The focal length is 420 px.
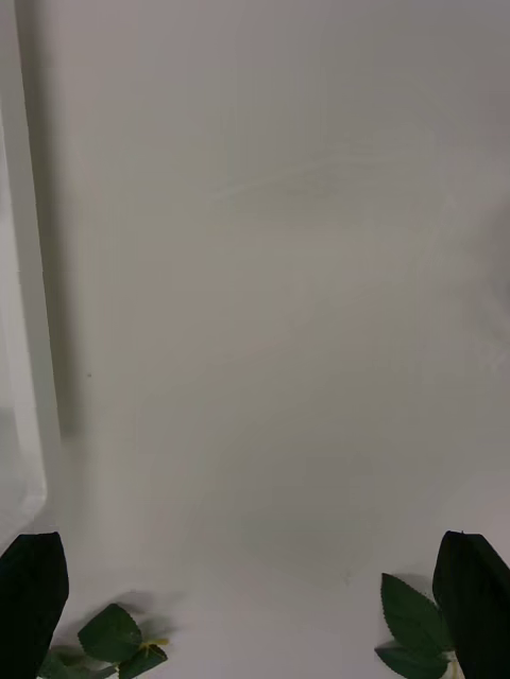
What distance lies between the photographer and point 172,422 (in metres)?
0.28

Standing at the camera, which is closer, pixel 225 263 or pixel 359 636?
pixel 225 263

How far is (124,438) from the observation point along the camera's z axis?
28.0 cm

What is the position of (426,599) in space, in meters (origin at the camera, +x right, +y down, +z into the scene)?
(0.134, 0.201, 0.317)

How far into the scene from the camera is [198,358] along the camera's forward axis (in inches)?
10.82

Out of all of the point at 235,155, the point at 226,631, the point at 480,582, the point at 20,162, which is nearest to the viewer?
the point at 480,582

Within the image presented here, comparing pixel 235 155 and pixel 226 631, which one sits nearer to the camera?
pixel 235 155

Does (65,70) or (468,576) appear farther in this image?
(65,70)

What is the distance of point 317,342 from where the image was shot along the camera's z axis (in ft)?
0.92

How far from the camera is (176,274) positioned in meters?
0.27

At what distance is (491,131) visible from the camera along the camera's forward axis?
26.4 cm

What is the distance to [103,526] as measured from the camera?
290 mm

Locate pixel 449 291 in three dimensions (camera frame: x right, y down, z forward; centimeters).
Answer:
(13.3, -3.3, 28.0)

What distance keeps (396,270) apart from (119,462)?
227 millimetres

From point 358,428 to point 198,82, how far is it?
0.805ft

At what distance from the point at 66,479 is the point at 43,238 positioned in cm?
16.0

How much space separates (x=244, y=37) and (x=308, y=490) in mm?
296

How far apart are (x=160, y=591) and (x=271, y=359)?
190mm

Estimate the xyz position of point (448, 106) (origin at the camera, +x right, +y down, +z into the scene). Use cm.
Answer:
(12.3, -14.7, 26.0)

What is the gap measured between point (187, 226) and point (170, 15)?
4.75 inches

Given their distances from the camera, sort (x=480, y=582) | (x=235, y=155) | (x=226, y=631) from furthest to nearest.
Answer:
(x=226, y=631) > (x=235, y=155) > (x=480, y=582)

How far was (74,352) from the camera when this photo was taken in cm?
26.8

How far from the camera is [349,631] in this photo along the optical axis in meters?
0.32
